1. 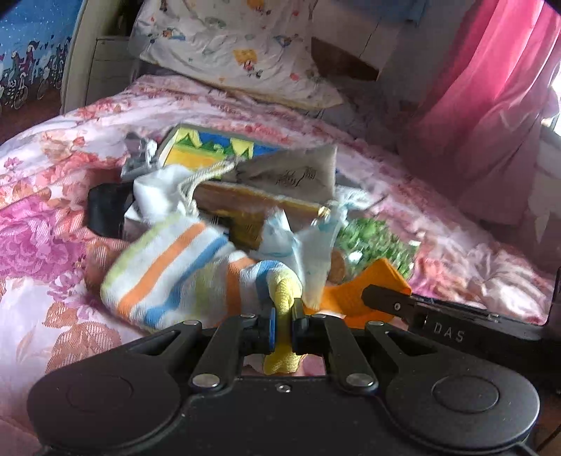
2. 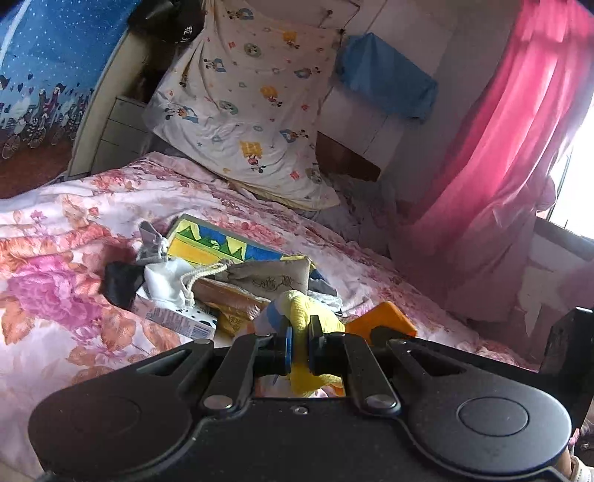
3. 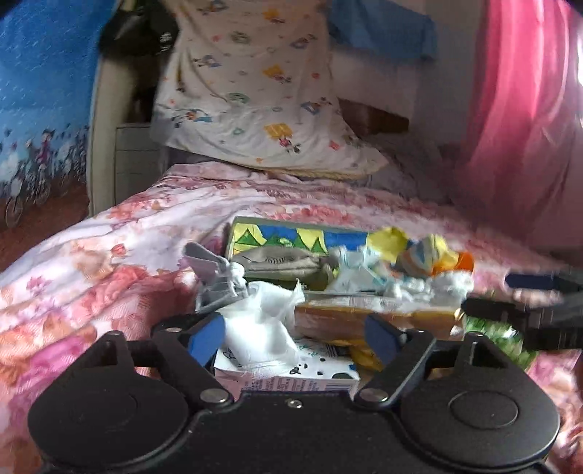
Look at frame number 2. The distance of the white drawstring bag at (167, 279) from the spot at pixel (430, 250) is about 1.336 metres.
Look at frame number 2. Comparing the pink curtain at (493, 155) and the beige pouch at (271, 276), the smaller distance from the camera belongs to the beige pouch.
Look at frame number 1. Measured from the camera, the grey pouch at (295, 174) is 0.306 metres away.
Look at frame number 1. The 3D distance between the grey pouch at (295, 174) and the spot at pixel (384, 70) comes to 2.068 metres.
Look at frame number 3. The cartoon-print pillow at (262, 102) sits 1.237 metres from the camera.
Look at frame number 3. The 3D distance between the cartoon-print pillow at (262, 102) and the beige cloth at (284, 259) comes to 1.171 metres.
